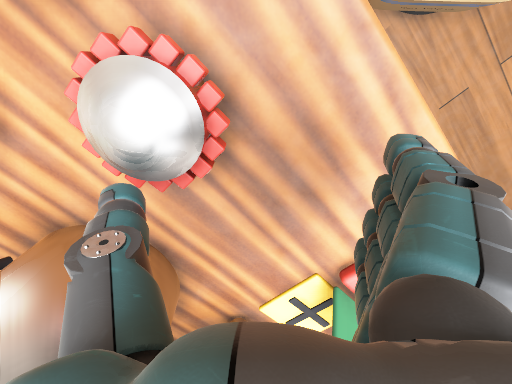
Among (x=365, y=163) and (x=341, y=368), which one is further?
(x=365, y=163)

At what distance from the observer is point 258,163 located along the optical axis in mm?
244

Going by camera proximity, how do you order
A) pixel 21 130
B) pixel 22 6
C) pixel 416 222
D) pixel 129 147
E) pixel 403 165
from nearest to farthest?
pixel 416 222, pixel 403 165, pixel 129 147, pixel 22 6, pixel 21 130

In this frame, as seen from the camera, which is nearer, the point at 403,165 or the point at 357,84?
the point at 403,165

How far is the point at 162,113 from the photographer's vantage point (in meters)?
0.152

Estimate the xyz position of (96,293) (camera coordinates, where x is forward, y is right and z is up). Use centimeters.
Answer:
(8.5, -5.8, -3.7)

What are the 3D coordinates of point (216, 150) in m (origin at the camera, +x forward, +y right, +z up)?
(0.191, -0.032, 0.033)

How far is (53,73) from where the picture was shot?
8.07 inches

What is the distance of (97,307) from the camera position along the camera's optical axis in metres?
0.081

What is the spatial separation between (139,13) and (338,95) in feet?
0.575

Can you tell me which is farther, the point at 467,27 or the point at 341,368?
the point at 467,27

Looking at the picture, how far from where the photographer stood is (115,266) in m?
0.097

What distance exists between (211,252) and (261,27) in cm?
24.7

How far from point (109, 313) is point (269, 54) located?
0.204 metres

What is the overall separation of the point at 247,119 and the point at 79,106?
5.08 inches

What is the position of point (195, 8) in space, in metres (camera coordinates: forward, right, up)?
(0.182, -0.047, 0.142)

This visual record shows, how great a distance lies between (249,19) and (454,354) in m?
0.222

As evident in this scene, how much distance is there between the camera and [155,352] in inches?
2.98

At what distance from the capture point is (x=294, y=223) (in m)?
0.282

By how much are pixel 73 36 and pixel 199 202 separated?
0.179 m

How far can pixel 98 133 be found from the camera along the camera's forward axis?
6.11 inches

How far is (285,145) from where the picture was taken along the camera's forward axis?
235 millimetres

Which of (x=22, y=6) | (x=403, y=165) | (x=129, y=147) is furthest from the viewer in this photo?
(x=22, y=6)
